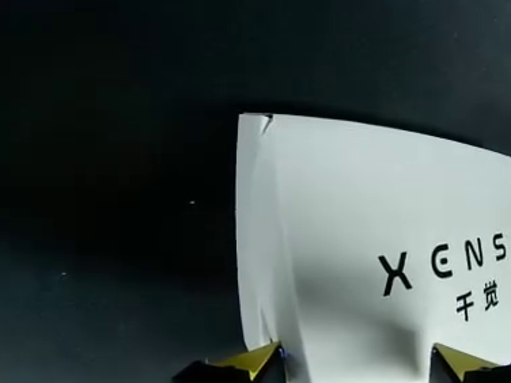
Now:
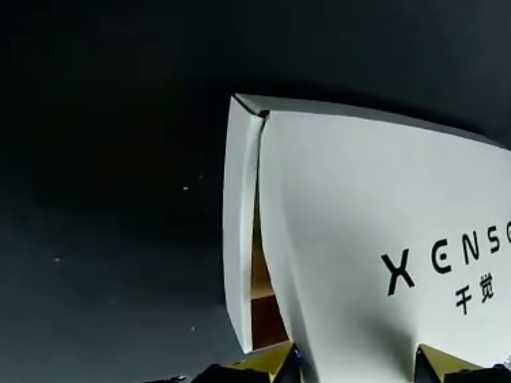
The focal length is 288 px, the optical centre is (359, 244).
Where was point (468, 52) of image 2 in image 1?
[458, 63]
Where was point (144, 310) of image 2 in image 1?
[156, 343]
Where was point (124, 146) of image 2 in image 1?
[132, 167]
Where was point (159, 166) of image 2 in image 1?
[167, 188]
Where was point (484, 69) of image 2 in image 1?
[478, 80]
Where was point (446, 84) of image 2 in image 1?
[443, 97]
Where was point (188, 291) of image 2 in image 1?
[201, 323]
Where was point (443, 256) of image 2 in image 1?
moved
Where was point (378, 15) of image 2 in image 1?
[365, 34]
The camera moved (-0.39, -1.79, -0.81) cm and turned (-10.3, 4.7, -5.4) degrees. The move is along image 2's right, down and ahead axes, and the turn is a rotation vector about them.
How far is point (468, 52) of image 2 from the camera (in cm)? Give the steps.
In image 1: (458, 63)
Lens distortion: too large to triangulate
Depth ≈ 15.3 cm
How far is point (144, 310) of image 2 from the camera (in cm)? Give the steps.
In image 1: (156, 343)
Lens distortion: too large to triangulate
Depth ≈ 14.2 cm
